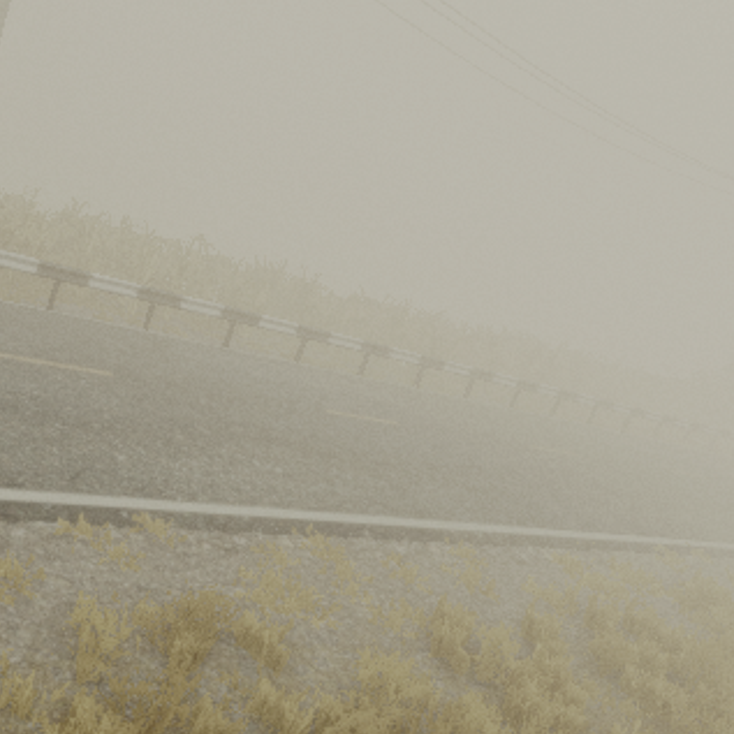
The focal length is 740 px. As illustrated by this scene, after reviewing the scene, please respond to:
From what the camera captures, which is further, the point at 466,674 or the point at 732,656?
the point at 732,656

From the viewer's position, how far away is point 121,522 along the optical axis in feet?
22.9

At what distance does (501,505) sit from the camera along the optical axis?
12050 millimetres

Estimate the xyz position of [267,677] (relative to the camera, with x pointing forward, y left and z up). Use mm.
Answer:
(5770, 800, -2404)

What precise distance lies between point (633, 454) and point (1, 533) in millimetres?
18417

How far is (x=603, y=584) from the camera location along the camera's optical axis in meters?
10.6

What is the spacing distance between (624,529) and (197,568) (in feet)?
29.8

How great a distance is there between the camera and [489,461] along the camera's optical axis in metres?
14.3

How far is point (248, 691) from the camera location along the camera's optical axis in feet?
17.7

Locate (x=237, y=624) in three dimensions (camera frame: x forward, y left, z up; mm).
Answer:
(5544, 998, -1929)

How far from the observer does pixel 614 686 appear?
812cm

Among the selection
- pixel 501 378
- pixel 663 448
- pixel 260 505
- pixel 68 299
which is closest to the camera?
pixel 260 505

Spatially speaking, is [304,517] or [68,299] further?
[68,299]

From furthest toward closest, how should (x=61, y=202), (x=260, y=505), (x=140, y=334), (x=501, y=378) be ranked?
(x=61, y=202), (x=501, y=378), (x=140, y=334), (x=260, y=505)

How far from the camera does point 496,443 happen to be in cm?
1605

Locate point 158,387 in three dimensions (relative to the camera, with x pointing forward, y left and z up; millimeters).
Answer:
(10729, 3137, -310)

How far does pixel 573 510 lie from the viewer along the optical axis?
530 inches

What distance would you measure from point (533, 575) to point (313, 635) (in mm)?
4505

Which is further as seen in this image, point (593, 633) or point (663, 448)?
point (663, 448)

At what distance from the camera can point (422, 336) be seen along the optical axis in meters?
22.5

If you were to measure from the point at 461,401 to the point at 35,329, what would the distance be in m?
11.7
